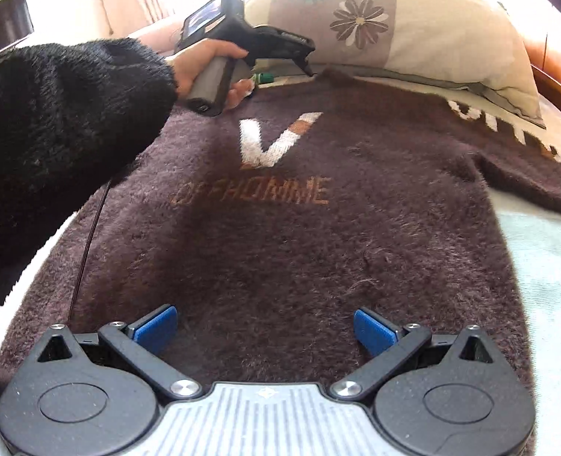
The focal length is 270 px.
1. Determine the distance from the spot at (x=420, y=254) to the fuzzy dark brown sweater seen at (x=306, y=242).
81 mm
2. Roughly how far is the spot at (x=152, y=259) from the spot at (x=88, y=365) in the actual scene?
161 mm
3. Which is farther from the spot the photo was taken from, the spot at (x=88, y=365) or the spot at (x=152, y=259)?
the spot at (x=152, y=259)
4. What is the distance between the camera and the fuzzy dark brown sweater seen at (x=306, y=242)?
191 mm
